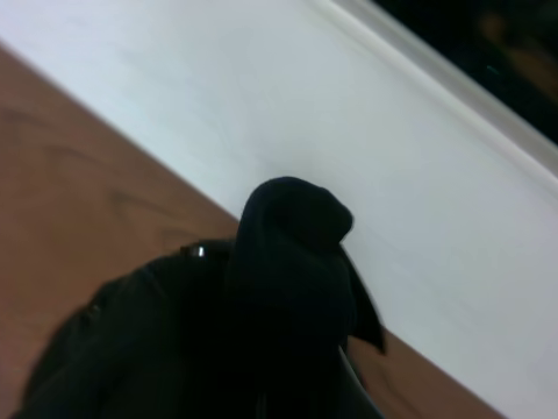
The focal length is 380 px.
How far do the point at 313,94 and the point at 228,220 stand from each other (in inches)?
10.61

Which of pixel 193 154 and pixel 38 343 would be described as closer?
pixel 38 343

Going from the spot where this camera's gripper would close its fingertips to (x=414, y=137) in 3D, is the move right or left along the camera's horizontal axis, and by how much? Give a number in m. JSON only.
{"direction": "right", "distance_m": 0.154}

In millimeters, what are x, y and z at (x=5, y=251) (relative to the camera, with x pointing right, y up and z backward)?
(-335, -52, -466)

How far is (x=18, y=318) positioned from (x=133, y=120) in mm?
329

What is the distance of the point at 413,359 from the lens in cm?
63.9

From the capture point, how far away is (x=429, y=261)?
52.6cm

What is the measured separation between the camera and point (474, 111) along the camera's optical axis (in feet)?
1.269

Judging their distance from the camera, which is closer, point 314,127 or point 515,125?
point 515,125

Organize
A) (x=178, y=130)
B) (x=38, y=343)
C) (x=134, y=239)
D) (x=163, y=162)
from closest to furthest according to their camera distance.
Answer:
(x=38, y=343), (x=134, y=239), (x=178, y=130), (x=163, y=162)

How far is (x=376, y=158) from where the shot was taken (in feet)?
1.533

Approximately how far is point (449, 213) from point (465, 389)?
377 millimetres

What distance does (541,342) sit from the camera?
0.525 metres

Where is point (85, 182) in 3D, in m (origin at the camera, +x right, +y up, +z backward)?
(-0.285, 0.040, -0.562)

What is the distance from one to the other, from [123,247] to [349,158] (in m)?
0.333

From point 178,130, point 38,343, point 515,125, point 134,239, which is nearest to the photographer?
point 515,125

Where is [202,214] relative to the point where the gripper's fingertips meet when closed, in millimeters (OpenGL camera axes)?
(-125, 26, -522)

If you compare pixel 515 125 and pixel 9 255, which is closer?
pixel 515 125

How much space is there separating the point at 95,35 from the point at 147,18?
0.350 ft

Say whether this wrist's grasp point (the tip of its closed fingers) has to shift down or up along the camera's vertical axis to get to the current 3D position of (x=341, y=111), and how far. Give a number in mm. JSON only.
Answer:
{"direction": "up", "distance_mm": 152}

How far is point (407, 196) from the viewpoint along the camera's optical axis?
0.479 m

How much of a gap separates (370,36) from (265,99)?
0.153 metres

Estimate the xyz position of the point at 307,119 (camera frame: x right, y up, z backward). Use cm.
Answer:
(3.6, 11.4, -47.6)

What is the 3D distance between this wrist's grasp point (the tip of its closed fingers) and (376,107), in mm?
381

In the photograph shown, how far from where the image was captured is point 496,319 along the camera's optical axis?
1.757 feet

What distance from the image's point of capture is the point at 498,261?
0.478 metres

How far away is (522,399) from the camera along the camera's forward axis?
0.610 metres
